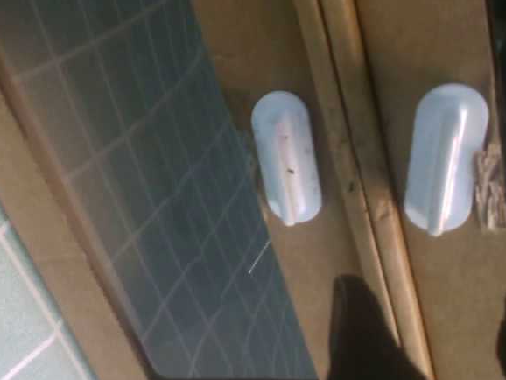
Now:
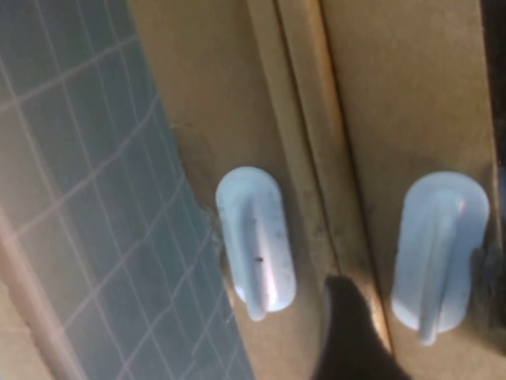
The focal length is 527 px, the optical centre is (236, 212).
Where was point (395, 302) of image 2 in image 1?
[408, 206]
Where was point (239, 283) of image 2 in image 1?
[272, 196]
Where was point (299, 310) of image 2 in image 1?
[325, 220]
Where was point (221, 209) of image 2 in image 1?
[256, 131]
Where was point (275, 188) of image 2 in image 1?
[303, 109]
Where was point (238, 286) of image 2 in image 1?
[271, 200]
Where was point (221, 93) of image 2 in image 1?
[256, 27]
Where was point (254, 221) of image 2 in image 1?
[284, 140]
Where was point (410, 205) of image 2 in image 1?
[416, 116]
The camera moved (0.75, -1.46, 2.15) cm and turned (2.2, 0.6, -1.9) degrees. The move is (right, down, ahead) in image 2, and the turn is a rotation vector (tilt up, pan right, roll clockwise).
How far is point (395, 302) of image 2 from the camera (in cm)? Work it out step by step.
Match in image 1: (408, 206)
Lens distortion: small
With the camera's turn undone = (408, 206) rotated by (-2.2, -0.6, 1.9) degrees = (402, 232)
Shift in y = 232 − 302 = -70 px
Pixels from centre = 232 − 212 = 20 px
Depth = (focal length × move down − pixels from centre × move ahead) ÷ shift = (527 × (-1.46) − 20 × 2.15) ÷ (-70) = (-769.42 − 43) ÷ (-70) = -812.42 ÷ (-70) = 11.6 cm
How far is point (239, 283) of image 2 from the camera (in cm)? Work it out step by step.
Match in image 1: (272, 196)
Lens distortion: small
With the camera's turn undone = (272, 196) rotated by (-2.2, -0.6, 1.9) degrees = (267, 217)
Shift in y = 217 − 283 = -66 px
Pixels from centre = 217 − 212 = 5 px
Depth = (focal length × move down − pixels from centre × move ahead) ÷ shift = (527 × (-1.46) − 5 × 2.15) ÷ (-66) = (-769.42 − 10.75) ÷ (-66) = -780.17 ÷ (-66) = 11.8 cm
